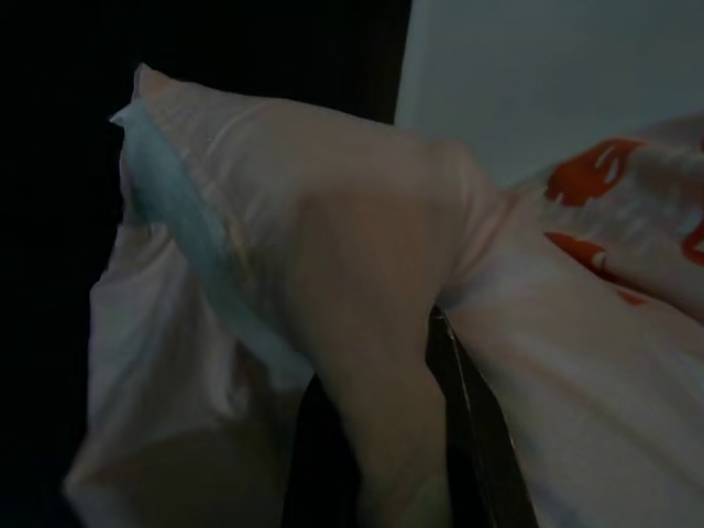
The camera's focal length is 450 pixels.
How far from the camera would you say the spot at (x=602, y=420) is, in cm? About 8.6 cm
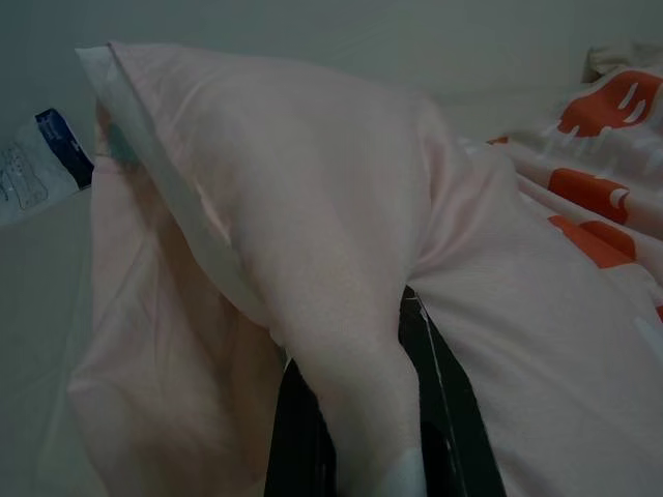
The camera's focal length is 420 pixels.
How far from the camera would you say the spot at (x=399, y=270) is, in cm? About 8.9 cm
